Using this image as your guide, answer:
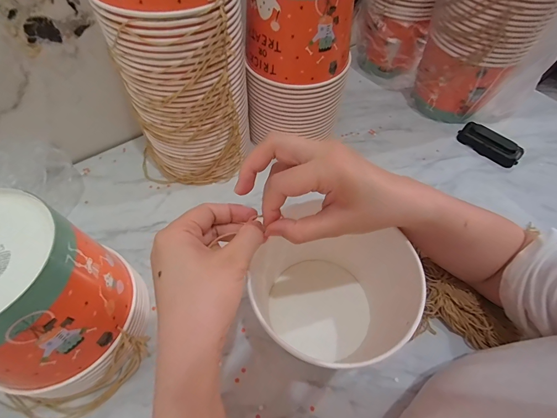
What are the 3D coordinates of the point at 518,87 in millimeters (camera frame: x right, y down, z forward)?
(434, -221, 565)

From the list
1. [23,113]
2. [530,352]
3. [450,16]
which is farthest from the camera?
[450,16]

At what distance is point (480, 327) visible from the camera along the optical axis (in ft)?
1.255

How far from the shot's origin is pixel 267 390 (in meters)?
0.358

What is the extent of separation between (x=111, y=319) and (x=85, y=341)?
30mm

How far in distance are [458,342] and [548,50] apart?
490 millimetres

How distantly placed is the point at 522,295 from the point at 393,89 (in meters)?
0.485

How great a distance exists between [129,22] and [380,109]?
1.564 ft

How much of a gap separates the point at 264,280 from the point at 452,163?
0.398 metres

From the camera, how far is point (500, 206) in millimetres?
516

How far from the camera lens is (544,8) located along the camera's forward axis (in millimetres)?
431

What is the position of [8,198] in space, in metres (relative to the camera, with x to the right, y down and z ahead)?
(-0.235, -0.009, 0.271)

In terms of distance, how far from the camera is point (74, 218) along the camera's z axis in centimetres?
46.3

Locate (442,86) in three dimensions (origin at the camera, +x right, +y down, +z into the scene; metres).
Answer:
(0.293, -0.219, 0.556)

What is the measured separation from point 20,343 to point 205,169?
0.311 m

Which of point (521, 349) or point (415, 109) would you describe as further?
point (415, 109)

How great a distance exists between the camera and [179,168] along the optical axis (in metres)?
0.487

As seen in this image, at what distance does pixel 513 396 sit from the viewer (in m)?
0.250

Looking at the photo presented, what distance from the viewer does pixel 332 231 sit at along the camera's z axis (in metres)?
0.252

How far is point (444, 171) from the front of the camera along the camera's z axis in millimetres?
547

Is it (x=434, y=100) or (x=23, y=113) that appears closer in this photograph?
(x=23, y=113)

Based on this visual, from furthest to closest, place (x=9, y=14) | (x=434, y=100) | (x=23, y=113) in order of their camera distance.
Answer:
(x=434, y=100) → (x=23, y=113) → (x=9, y=14)

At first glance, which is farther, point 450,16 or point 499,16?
point 450,16
